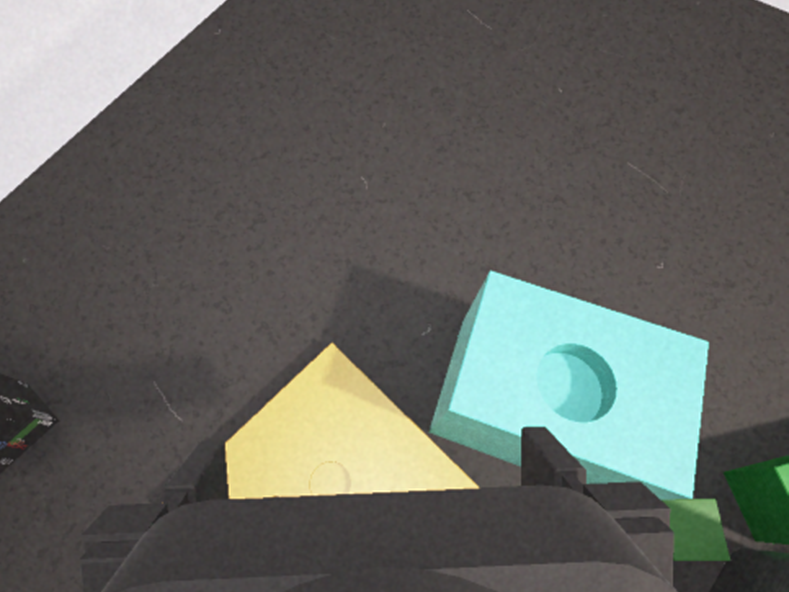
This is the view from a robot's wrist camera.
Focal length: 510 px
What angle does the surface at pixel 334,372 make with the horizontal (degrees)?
0 deg
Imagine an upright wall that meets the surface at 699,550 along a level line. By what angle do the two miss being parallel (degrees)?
90 deg
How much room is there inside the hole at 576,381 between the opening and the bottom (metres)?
0.016 m
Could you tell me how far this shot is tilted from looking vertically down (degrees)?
22 deg
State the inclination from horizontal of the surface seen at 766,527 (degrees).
90 deg
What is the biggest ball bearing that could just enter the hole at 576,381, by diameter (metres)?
0.035 m
